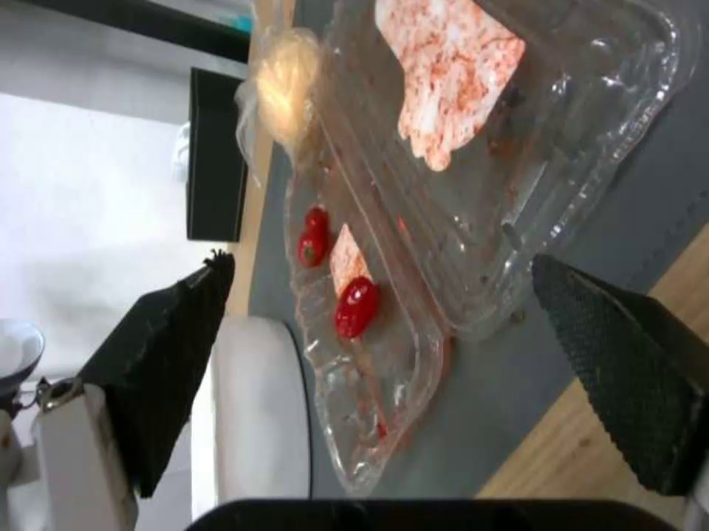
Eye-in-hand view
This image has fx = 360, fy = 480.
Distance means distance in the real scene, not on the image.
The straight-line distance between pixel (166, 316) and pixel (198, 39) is 79.3 cm.
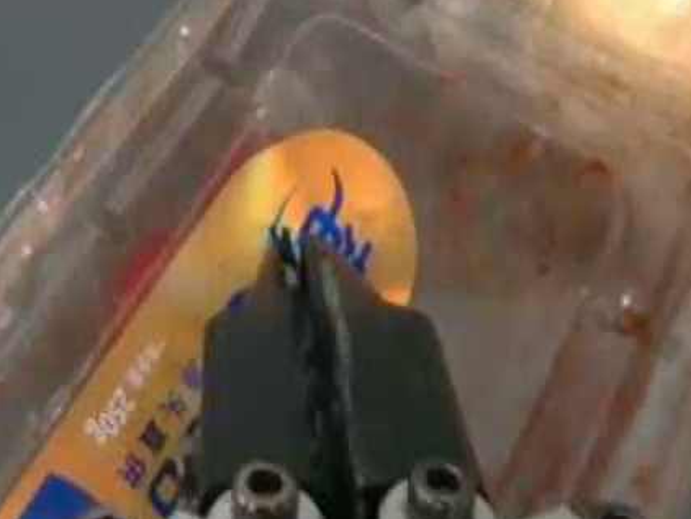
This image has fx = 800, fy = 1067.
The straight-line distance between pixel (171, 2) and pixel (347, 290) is 10.1 cm.
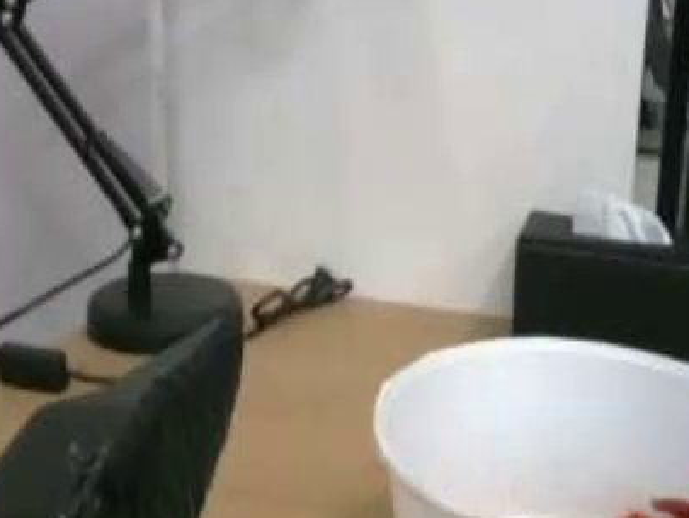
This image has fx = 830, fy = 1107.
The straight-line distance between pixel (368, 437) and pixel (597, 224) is 30.4 cm.
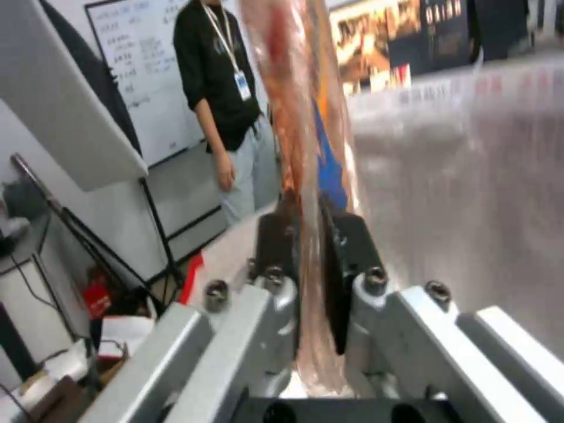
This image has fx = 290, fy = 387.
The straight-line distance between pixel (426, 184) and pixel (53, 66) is 140.2 cm.
